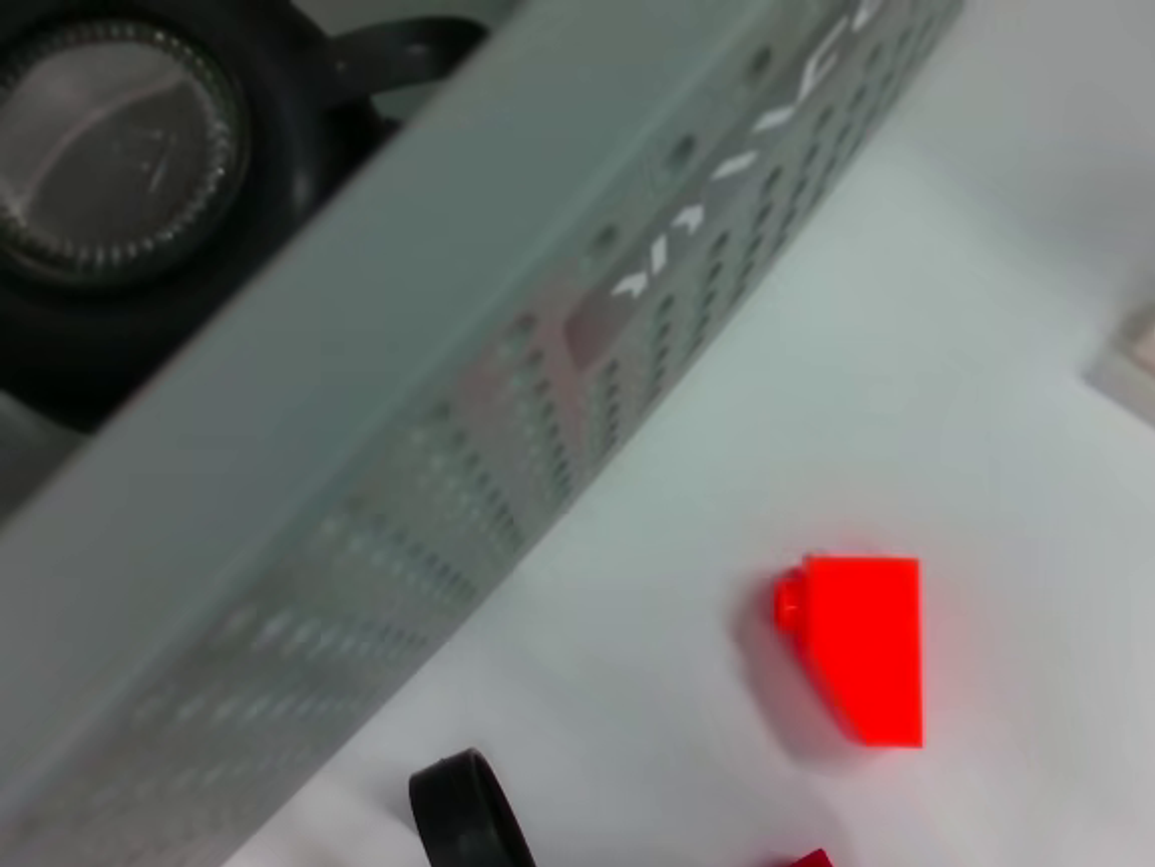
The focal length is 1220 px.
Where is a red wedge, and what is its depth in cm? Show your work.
Location: (861, 645)
Edges: (847, 556), (847, 737)
Apparent size = 737 - 556 = 181 px
Actual size ≈ 3.2 cm
Distance = focal length * actual size / apparent size = 1220 * 3.2 / 181 = 21.6 cm
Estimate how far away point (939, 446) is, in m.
0.223
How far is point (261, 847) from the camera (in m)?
0.209
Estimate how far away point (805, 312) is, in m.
0.226
